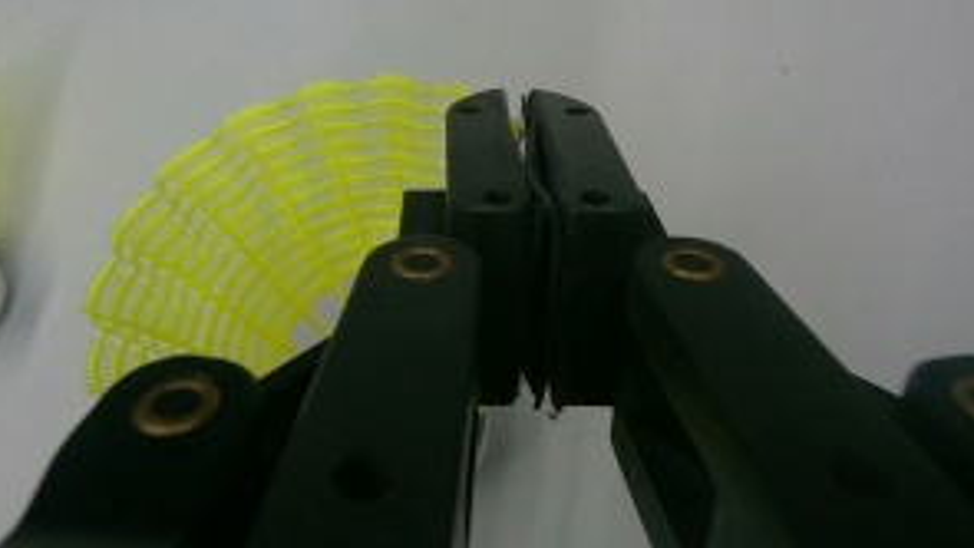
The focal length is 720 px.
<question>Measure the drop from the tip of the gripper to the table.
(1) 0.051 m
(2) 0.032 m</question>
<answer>(1) 0.051 m</answer>
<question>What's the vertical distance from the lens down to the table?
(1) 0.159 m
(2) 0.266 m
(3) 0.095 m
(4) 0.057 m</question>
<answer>(1) 0.159 m</answer>
